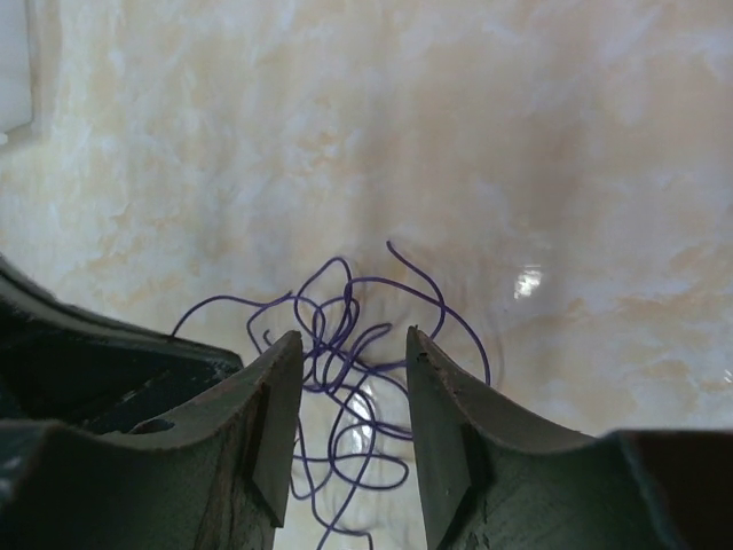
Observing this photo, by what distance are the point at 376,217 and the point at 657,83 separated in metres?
0.118

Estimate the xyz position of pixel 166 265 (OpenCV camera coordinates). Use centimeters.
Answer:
(-12.9, -0.9, 28.8)

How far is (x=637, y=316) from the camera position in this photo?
0.157 meters

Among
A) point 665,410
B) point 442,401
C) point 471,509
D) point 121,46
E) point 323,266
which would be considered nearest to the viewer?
point 471,509

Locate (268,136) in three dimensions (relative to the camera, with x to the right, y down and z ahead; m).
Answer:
(-0.053, -0.076, 0.241)

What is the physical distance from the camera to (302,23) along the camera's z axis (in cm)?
22.8

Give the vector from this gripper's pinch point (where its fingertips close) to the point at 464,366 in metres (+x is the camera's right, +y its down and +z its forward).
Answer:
(0.045, 0.017, 0.041)

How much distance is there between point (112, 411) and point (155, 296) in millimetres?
133

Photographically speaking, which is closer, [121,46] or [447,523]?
[447,523]

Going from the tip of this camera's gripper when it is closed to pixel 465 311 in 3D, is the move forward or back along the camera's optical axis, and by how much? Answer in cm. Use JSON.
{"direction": "forward", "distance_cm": 4.0}

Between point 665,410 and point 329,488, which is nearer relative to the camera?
point 665,410

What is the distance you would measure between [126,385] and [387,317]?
4.43 inches

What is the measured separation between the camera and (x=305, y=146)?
0.229 meters

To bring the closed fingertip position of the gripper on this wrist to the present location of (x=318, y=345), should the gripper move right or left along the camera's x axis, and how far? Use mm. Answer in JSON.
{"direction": "left", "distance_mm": 20}

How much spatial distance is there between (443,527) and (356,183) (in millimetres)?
162

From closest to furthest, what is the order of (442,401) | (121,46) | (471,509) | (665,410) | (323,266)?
(471,509) → (442,401) → (665,410) → (323,266) → (121,46)

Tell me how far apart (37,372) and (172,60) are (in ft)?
0.692

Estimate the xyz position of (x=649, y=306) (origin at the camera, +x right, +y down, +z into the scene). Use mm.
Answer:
(99, 10, 155)

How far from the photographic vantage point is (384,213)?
0.207 meters

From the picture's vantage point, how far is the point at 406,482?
0.676ft

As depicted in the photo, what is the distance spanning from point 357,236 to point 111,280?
208 millimetres

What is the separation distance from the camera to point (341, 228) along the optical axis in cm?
21.9

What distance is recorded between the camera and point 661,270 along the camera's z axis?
0.503 ft

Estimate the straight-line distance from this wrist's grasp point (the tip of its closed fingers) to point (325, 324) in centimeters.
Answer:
7.9

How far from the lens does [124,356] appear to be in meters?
0.174

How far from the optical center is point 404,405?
20.5cm

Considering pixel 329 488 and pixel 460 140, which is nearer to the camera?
pixel 460 140
